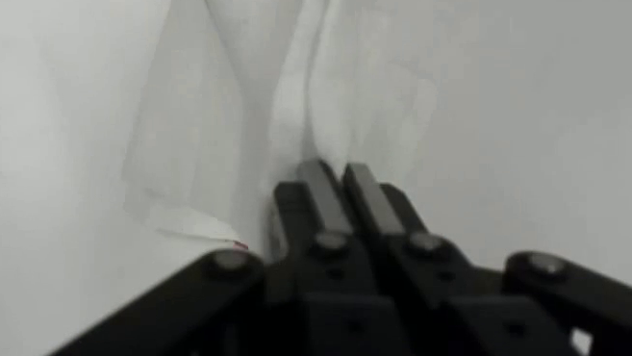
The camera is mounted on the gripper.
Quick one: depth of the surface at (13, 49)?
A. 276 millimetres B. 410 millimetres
B
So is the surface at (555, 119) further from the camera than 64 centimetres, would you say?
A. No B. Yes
A
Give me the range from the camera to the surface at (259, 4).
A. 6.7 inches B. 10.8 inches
A
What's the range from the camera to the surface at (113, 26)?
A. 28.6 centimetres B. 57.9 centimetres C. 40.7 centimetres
C
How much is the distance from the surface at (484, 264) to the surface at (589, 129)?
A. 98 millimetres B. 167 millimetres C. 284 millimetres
A
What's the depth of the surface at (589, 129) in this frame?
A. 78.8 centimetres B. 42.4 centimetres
B
